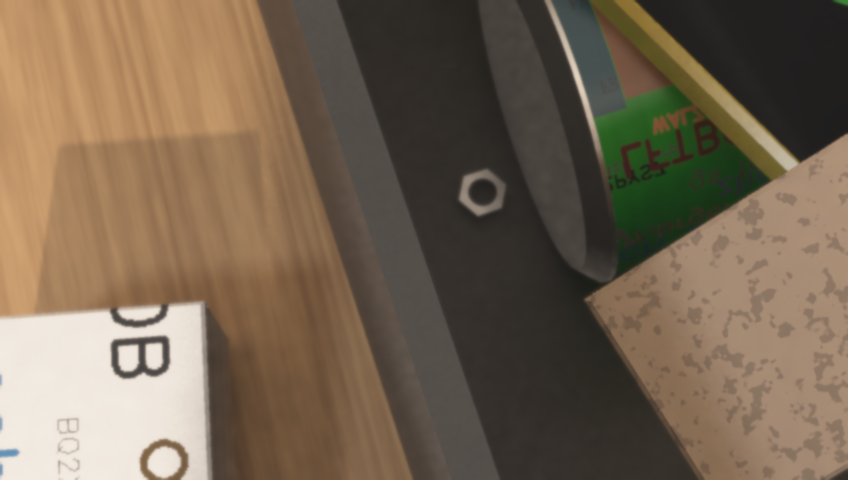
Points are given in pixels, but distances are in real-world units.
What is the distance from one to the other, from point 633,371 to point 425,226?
0.13m

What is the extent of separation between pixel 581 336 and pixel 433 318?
173 millimetres

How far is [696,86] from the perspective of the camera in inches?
10.80

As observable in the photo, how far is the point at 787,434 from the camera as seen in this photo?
22.3cm

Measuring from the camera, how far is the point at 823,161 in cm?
22.2

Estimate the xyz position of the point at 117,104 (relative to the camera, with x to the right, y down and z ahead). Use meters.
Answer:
(-0.072, -0.032, 0.362)

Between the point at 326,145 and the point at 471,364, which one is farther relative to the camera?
the point at 471,364

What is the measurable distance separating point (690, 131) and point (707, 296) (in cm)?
6.8

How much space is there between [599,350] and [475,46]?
0.08 m

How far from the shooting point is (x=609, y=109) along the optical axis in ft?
0.93

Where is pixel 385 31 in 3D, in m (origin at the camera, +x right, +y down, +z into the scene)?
(-0.009, -0.049, 0.364)

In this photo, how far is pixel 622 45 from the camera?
0.28 meters

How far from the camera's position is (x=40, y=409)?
0.30 meters

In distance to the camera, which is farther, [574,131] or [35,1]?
[35,1]

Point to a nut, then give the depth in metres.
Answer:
(482, 180), 0.351 metres

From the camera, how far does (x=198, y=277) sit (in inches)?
13.84

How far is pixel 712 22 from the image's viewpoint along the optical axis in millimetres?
278

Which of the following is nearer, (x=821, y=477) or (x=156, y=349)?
(x=821, y=477)
